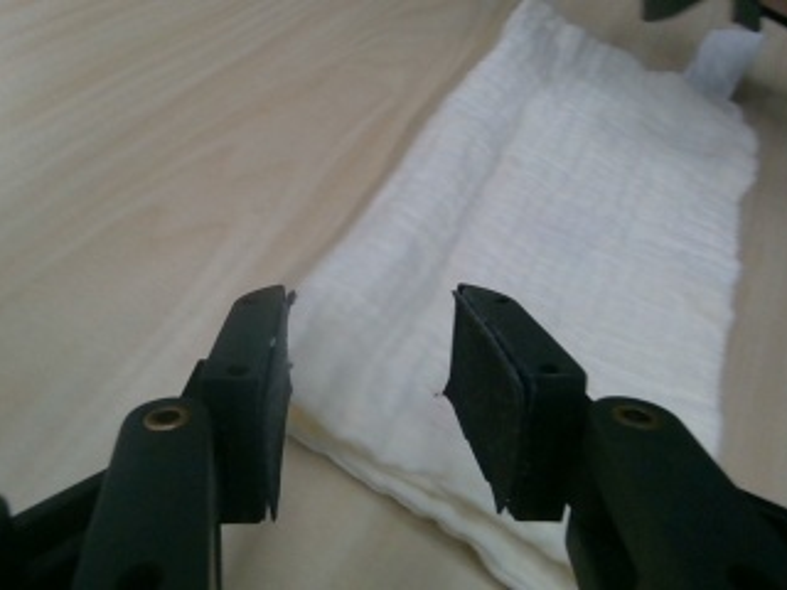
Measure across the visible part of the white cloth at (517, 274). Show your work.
Real size ≈ 14.6 cm
Endpoints: (386, 184), (718, 413)
Apparent size = √((718 − 386)² + (413 − 184)²) = 403 px
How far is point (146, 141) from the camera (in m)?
0.196
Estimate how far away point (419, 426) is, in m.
0.160
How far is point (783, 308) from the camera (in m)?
0.227
